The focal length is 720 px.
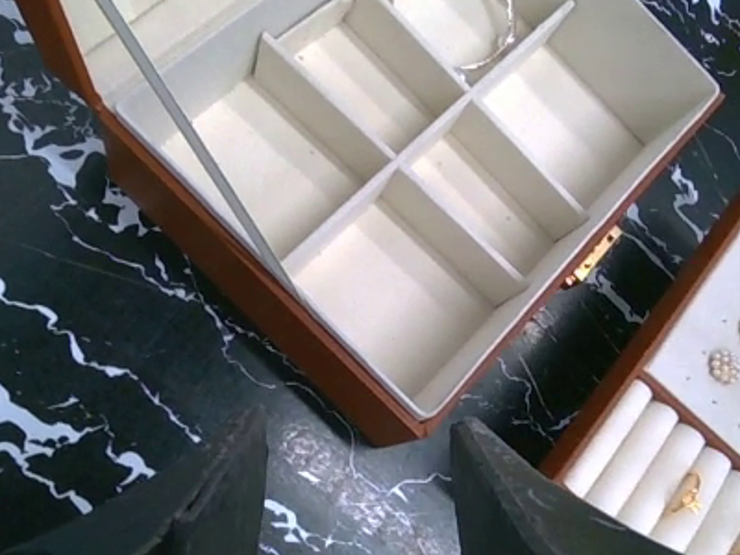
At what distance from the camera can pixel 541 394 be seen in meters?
0.35

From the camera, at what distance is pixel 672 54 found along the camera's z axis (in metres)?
0.35

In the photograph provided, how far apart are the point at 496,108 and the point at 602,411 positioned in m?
0.17

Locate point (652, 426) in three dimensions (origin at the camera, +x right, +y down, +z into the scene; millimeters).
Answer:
(112, 59, 282)

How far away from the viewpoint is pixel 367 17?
1.169ft

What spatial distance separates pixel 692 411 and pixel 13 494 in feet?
0.89

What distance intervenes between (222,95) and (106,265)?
0.310 feet

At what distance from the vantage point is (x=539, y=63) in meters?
0.40

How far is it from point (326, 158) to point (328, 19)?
0.228 feet

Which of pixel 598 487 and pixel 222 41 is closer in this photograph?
pixel 598 487

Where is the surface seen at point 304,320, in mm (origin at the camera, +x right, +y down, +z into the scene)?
(-24, 16, 268)

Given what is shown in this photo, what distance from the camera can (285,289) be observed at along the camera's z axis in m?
0.27

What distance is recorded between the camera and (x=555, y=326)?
361 millimetres

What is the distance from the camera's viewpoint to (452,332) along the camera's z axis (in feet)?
1.11

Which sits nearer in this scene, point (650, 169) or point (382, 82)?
point (650, 169)

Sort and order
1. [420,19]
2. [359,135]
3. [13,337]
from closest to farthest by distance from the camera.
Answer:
[13,337] → [359,135] → [420,19]

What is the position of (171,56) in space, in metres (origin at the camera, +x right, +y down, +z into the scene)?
(-0.075, -0.083, 0.281)

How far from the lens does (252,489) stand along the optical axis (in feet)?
0.42

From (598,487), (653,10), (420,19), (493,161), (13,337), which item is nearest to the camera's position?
(598,487)

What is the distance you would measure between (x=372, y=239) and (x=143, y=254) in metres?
0.10

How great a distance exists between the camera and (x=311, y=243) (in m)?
0.30

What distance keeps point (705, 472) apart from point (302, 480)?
16.5 centimetres

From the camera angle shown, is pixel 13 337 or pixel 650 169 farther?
pixel 650 169
